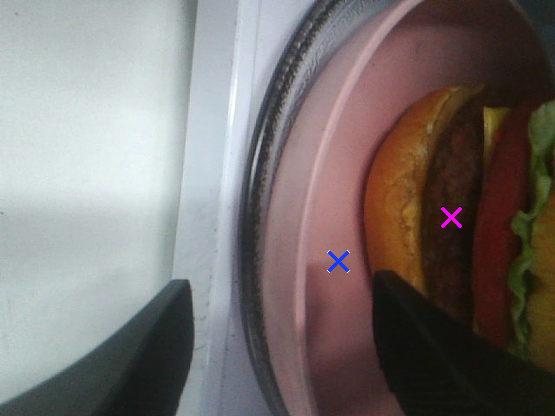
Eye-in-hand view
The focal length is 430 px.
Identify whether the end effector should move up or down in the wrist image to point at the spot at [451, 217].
Up, in its own frame.
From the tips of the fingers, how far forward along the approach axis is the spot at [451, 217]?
Around 2.5cm to go.
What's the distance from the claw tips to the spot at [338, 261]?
It measures 5.3cm.
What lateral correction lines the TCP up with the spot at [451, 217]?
Maybe 5.6cm to the right.
